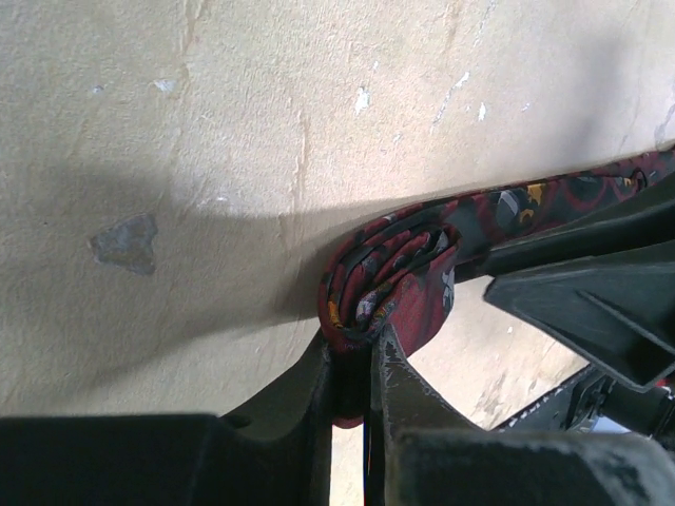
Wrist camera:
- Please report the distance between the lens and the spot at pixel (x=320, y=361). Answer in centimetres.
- 10.9 cm
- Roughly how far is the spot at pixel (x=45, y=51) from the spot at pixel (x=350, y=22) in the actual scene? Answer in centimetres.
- 8.1 cm
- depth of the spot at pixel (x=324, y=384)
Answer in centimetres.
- 9.5 cm
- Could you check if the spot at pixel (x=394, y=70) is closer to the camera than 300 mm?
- yes
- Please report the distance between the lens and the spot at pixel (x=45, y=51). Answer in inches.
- 3.9 in
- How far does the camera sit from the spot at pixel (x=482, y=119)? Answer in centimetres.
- 19.8 cm
